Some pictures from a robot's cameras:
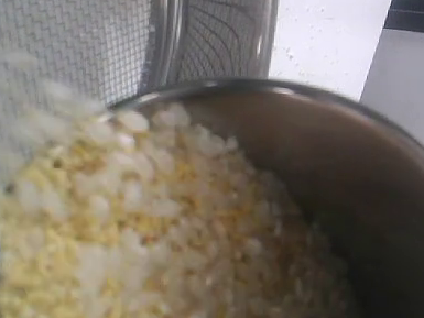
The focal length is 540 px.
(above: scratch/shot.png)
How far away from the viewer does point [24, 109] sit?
186 millimeters
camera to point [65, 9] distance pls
192 millimeters
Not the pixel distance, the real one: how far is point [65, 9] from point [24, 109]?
38 millimeters
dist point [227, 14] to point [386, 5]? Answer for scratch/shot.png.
482 millimeters
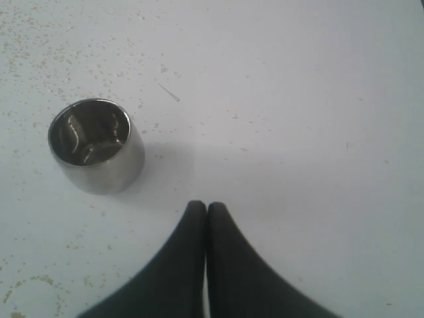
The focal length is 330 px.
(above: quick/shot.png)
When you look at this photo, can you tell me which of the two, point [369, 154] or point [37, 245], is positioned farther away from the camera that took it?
Point [369, 154]
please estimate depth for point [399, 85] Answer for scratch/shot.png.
957 millimeters
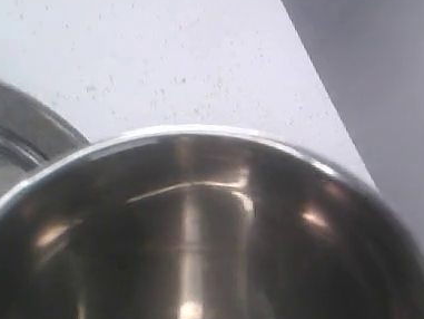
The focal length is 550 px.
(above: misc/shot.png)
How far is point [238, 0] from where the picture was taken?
637 millimeters
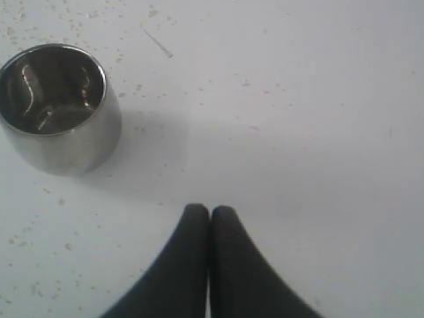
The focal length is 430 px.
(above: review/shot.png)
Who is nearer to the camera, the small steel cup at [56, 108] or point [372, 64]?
The small steel cup at [56, 108]
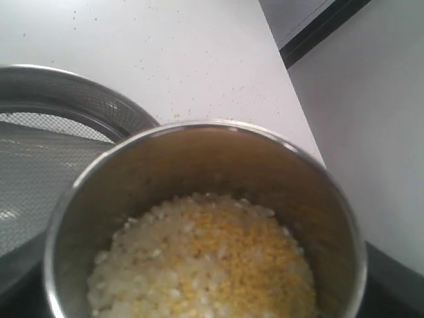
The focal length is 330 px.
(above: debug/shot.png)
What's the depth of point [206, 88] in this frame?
471 millimeters
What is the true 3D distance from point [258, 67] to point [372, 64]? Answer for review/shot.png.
111 millimeters
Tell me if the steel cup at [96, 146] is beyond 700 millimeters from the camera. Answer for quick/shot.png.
No
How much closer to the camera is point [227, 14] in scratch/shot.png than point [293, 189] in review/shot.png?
146 millimeters
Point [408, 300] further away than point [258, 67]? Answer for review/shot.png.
No
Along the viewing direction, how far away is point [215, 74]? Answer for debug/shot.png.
508 millimeters
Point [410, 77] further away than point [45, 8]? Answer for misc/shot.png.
Yes
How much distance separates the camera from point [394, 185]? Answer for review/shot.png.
358 millimeters
